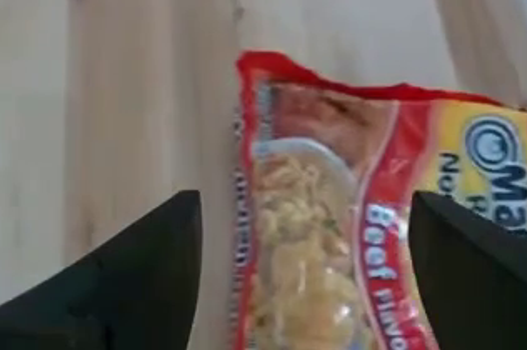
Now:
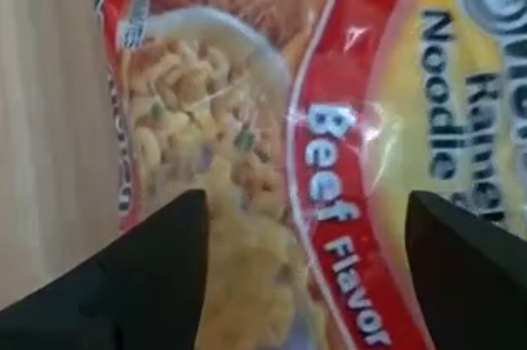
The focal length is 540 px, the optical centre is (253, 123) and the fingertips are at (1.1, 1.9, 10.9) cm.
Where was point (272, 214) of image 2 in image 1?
[342, 270]
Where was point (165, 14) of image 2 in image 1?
[282, 139]
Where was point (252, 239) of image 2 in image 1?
[330, 285]
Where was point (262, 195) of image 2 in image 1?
[337, 258]
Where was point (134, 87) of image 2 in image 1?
[262, 183]
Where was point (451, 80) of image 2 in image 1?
[456, 197]
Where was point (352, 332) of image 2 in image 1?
out of view
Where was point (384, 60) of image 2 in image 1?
[415, 181]
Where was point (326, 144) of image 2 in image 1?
[377, 230]
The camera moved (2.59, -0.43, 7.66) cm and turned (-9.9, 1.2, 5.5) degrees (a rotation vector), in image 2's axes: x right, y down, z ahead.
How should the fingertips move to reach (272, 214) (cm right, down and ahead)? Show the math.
Same point in image 1: (342, 270)
Lens distortion: small
With the camera's turn undone = (342, 270) rotated by (9.9, -1.2, -5.5) degrees = (337, 165)
Shift in x = 337 - 272 = 65 px
Pixels from centre = 337 - 253 = 84 px
Depth = (focal length · move right - pixels from centre · move ahead) / shift = (540 · 2.59 - 84 · 7.66) / 65 = (1398.6 - 643.44) / 65 = 755.16 / 65 = 11.6 cm
Right of the camera = (x - centre x) · depth / focal length = (272 - 253) · 11.6 / 540 = 0.4 cm
Down from the camera = (y - centre y) · depth / focal length = (214 - 123) · 11.6 / 540 = 2.0 cm
From the fingertips = (right, down, depth) - fingertips = (0.4, 2.0, 11.6) - (1.1, 1.9, 10.9) = (-0.7, 0.1, 0.7) cm
Between the fingers? maybe
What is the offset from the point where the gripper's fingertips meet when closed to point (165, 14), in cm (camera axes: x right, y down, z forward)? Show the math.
Same point in image 1: (282, 139)
Lens distortion: small
With the camera's turn undone = (282, 139) rotated by (9.9, -1.2, -5.5) degrees = (268, 43)
Shift in x = 268 - 165 = 103 px
Pixels from centre = 268 - 253 = 15 px
Depth = (focal length · move right - pixels from centre · move ahead) / shift = (540 · 2.59 - 15 · 7.66) / 103 = (1398.6 - 114.9) / 103 = 1283.7 / 103 = 12.5 cm
Right of the camera = (x - centre x) · depth / focal length = (165 - 253) · 12.5 / 540 = -2.0 cm
Down from the camera = (y - centre y) · depth / focal length = (14 - 123) · 12.5 / 540 = -2.5 cm
From the fingertips = (right, down, depth) - fingertips = (-2.0, -2.5, 12.5) - (1.1, 1.9, 10.9) = (-3.1, -4.4, 1.6) cm
Between the fingers? no
